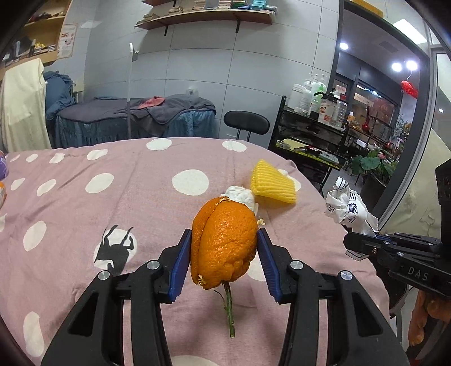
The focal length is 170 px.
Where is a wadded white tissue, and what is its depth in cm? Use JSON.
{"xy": [242, 196], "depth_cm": 28.2}
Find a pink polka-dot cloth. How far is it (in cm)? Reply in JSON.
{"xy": [84, 225], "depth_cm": 20.0}
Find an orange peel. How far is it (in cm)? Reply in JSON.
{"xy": [223, 242], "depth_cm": 10.0}
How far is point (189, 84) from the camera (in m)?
1.26
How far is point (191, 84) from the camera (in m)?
1.25
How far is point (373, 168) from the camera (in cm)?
146.6
